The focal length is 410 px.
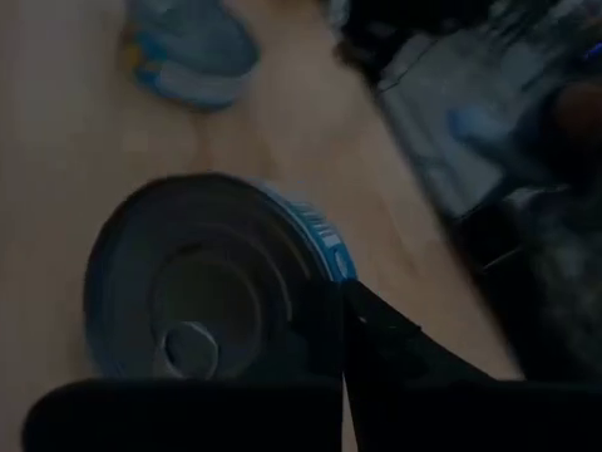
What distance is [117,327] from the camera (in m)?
0.129

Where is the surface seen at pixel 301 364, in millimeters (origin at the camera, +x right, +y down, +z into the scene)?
(0, 21, 62)

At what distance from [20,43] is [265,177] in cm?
14.9

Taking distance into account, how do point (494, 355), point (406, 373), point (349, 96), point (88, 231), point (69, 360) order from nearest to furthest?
1. point (406, 373)
2. point (69, 360)
3. point (88, 231)
4. point (494, 355)
5. point (349, 96)

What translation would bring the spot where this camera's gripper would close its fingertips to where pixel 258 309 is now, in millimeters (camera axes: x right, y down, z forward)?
(-24, 4, 6)

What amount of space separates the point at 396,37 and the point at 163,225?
630mm

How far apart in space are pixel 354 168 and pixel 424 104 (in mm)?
2630

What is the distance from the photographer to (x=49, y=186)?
0.181m

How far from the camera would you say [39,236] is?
0.547 feet

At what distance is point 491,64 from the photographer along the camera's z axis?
13.264 feet

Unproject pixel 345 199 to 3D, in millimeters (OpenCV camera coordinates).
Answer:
(32, -19, 289)

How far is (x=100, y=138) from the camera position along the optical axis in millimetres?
210

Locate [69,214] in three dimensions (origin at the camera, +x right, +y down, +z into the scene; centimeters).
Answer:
(-10.1, -0.5, 17.8)

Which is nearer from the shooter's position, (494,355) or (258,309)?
(258,309)

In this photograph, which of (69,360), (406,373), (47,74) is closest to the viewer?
(406,373)

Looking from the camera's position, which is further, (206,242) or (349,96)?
(349,96)

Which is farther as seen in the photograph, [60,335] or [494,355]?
[494,355]

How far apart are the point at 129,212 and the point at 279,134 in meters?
0.179

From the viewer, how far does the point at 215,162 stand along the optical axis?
242 mm

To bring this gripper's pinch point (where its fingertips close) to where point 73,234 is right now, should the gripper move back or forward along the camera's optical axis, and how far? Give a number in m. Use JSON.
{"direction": "forward", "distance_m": 0.065}

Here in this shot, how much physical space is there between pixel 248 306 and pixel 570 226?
71.1cm

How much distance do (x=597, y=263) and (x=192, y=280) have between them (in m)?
0.680

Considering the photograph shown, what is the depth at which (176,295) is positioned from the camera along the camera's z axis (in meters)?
0.123

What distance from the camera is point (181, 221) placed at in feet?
0.402

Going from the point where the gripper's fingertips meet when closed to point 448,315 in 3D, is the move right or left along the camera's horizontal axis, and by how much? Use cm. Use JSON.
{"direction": "right", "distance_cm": 8.8}

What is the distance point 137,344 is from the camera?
0.127 m

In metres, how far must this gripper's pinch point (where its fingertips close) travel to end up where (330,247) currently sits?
0.015
